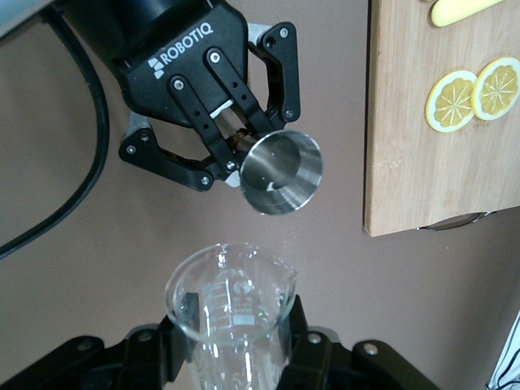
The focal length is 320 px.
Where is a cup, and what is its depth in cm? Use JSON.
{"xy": [231, 292], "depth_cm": 18.5}
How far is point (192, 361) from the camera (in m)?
0.141
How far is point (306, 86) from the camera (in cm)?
29.6
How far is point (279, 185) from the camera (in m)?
0.187
